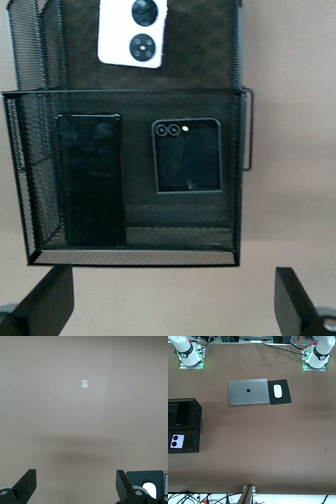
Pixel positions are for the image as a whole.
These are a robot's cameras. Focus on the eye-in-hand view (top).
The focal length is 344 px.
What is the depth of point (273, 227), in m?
0.539
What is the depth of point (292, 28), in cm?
46.9
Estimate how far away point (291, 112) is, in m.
0.496
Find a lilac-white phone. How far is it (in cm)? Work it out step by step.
Location: (132, 27)
Endpoints: (98, 24), (163, 30)
Size in the image = sqrt((163 - 98)**2 + (30 - 24)**2) = 65 px
Physical size ~ 7.5 cm
Distance from the camera = focal length * physical size / size in the image = 344 * 7.5 / 65 = 39.7 cm
